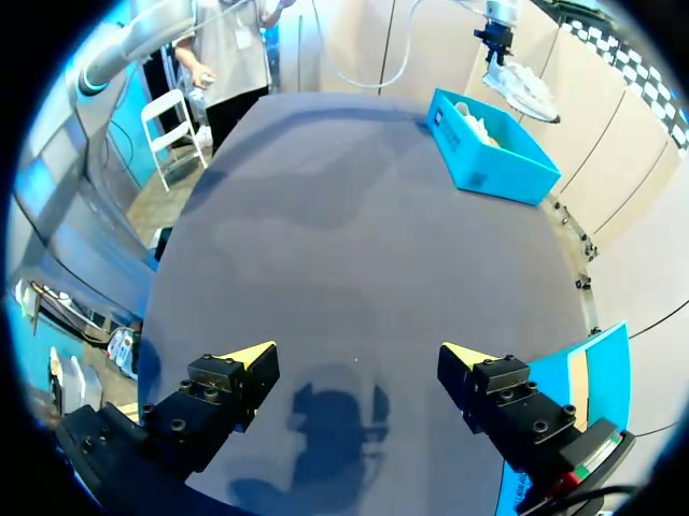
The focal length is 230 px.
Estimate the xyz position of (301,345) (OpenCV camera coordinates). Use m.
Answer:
(-0.082, 0.114, 0.297)

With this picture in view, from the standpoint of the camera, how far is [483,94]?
4.153ft

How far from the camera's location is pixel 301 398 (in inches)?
10.31

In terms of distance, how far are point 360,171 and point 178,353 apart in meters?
0.510

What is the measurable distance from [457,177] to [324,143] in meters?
0.346

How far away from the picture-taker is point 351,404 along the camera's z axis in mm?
264

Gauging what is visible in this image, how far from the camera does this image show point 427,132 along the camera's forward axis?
24.23 inches

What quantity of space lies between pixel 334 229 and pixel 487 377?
0.358 meters

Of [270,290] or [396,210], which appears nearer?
[270,290]

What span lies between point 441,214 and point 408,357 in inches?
11.51

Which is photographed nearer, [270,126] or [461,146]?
[461,146]

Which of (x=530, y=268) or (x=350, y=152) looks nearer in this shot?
(x=530, y=268)

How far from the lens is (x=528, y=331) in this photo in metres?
0.332

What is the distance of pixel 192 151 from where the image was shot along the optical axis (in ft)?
5.435

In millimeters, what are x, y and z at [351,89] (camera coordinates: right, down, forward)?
(-75, -1504, 1526)

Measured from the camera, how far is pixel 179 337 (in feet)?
0.891

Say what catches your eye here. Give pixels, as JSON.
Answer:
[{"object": "lifted shoe", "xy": [517, 81]}]

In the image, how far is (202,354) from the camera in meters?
0.268
